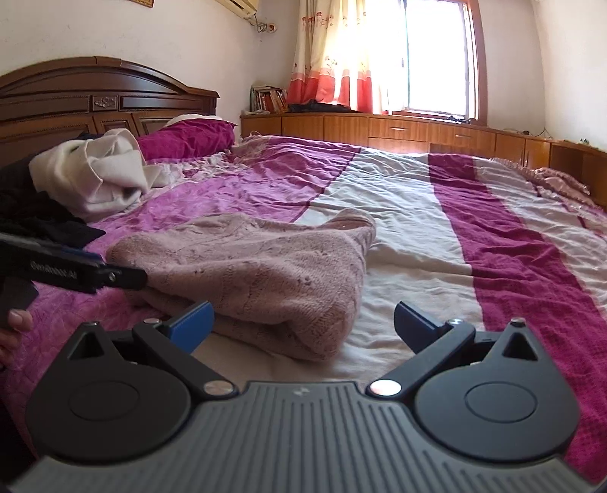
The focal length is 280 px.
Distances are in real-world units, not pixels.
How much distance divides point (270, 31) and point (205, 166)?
7.979ft

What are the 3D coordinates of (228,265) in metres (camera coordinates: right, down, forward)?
(-0.059, 0.022, 0.218)

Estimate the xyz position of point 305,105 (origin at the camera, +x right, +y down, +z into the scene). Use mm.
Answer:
(22, -1211, 2415)

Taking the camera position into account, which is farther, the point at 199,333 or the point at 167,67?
the point at 167,67

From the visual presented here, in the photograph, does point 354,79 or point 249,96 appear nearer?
point 354,79

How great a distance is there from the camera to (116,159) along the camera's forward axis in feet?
1.836

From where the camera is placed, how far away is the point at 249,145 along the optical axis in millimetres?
1352

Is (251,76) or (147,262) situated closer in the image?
(147,262)

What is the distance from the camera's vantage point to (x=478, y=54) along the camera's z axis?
2.044 metres

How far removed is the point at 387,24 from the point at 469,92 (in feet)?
3.589

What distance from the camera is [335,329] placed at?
0.183 m

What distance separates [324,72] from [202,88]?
1144mm

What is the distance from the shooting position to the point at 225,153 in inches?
54.35

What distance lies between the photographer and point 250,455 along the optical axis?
3.7 cm

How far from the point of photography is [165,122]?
4.788 feet

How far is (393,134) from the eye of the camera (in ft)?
7.354

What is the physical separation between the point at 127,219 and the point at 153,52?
1.467 m

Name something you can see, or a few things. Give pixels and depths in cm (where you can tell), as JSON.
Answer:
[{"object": "black garment", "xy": [41, 219]}, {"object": "bedspread", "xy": [436, 227], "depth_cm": 46.7}, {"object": "sweater", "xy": [265, 273], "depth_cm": 20.6}, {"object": "crumpled cream garment", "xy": [95, 170], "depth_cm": 48.3}, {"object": "magenta pillow", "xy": [186, 137], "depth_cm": 119.4}]
